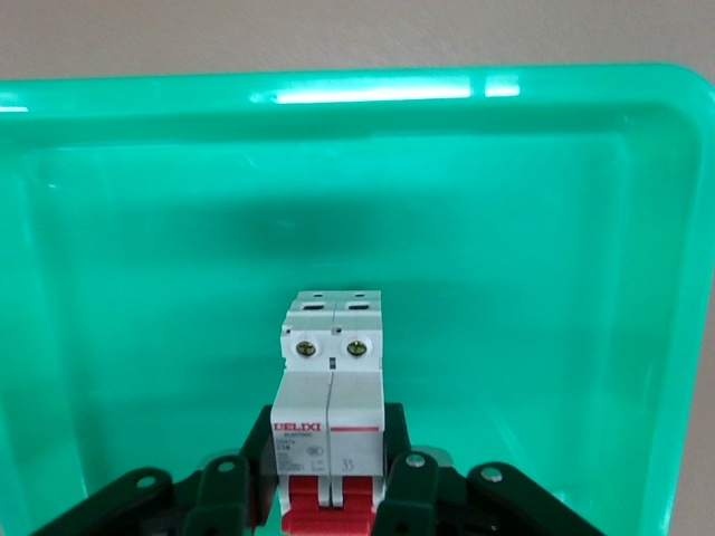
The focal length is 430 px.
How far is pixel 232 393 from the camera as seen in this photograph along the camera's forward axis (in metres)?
0.23

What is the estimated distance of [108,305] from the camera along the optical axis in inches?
8.38

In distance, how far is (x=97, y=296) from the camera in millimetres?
212

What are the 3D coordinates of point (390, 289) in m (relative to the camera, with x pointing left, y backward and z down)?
(-0.015, -0.214, 0.010)

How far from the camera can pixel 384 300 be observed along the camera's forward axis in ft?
0.70

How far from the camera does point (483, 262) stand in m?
0.21

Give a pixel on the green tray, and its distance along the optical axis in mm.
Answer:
(558,225), 207 mm

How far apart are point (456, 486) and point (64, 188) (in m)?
0.21

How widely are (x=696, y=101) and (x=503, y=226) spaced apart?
0.282 feet

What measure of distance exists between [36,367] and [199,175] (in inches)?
4.95

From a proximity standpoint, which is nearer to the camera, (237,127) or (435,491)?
(435,491)

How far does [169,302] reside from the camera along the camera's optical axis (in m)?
0.21

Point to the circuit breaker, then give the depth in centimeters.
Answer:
[332, 413], 13.5 centimeters

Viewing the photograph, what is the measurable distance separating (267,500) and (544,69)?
0.588 feet

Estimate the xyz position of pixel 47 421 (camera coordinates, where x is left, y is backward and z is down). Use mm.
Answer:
(158, -217, 77)

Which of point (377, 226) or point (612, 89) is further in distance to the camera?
point (377, 226)

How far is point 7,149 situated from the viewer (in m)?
0.19

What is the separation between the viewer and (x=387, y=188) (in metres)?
0.20

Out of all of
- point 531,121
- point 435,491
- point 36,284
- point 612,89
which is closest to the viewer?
point 435,491
